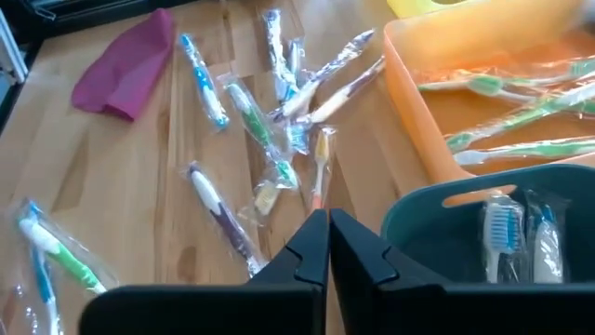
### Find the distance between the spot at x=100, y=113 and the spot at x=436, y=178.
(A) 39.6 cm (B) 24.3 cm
A

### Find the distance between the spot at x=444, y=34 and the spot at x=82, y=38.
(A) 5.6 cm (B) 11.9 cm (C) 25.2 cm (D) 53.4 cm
D

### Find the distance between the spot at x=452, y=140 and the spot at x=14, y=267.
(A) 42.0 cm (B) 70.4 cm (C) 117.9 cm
A

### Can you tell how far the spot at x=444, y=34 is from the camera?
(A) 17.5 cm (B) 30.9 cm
B

